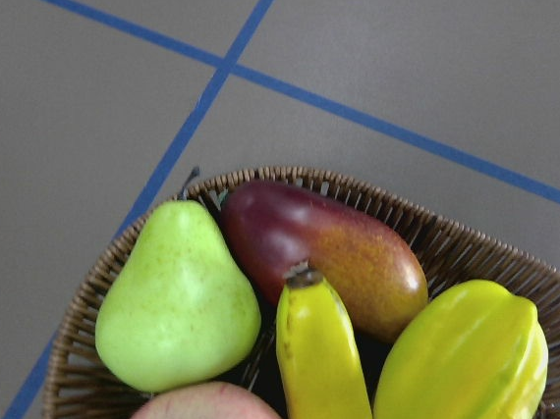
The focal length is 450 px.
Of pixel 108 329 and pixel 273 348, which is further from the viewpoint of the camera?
pixel 273 348

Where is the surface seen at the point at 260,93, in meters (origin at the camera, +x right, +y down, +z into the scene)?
(-0.013, -0.080, 0.313)

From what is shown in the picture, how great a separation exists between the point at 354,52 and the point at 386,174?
0.10m

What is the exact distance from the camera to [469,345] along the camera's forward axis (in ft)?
0.60

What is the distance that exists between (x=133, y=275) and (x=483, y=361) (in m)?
0.15

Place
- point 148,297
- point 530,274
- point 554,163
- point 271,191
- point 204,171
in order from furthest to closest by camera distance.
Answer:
point 554,163 > point 204,171 > point 530,274 > point 271,191 > point 148,297

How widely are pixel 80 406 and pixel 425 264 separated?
7.67 inches

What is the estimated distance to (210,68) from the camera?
317 millimetres

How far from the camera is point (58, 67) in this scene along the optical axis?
309mm

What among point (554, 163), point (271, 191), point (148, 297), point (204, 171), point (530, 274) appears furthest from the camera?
point (554, 163)

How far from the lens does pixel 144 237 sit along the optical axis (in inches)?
8.06

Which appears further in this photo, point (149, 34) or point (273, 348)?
point (149, 34)

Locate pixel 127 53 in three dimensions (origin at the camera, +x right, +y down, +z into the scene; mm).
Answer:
(-107, -109, 316)

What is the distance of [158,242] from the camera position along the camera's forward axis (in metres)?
0.20

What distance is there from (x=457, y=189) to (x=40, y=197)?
265mm

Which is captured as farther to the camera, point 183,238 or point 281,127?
point 281,127

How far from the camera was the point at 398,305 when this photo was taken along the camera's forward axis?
0.21 metres

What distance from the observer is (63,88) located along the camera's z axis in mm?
304

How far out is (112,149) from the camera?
0.29 meters

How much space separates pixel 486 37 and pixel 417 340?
0.25 meters

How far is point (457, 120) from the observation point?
317mm

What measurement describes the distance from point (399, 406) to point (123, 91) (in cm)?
25.4

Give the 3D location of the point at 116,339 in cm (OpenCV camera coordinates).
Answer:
(-6.9, 5.4, 18.8)
